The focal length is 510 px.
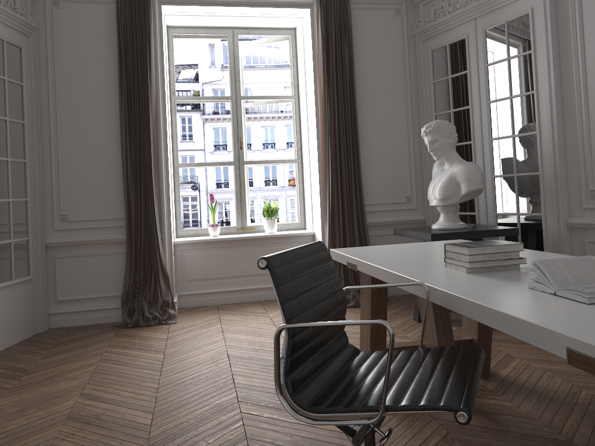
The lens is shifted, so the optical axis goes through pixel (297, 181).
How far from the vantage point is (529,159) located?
4.25 meters

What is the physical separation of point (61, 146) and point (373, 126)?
3.05m

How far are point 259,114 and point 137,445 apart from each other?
22.3ft

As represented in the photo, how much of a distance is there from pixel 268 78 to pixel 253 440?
707 centimetres

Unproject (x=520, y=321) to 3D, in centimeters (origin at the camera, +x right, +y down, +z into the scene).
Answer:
(58, 37, 134)

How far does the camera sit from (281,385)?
1.48m

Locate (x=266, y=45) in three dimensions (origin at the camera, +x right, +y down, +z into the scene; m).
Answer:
(-0.52, -2.33, 8.77)

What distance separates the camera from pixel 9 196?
13.7 ft

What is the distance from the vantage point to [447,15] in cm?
500

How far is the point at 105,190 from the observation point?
483cm

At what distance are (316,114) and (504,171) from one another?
189cm

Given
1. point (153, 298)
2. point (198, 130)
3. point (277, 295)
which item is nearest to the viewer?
point (277, 295)

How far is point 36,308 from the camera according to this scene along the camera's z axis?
177 inches

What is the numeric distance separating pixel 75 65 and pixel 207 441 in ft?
12.3

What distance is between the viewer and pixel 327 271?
1836 millimetres

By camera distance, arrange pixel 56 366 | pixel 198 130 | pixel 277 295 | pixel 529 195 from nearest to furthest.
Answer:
pixel 277 295
pixel 56 366
pixel 529 195
pixel 198 130

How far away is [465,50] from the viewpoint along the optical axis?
4835 millimetres

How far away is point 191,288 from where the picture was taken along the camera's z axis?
17.4ft

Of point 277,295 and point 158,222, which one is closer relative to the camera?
point 277,295

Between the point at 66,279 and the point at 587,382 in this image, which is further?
the point at 66,279

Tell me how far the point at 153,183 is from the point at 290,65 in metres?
2.27

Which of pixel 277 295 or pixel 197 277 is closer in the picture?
pixel 277 295

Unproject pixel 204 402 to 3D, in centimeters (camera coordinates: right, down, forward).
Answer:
(-51, 120, 279)
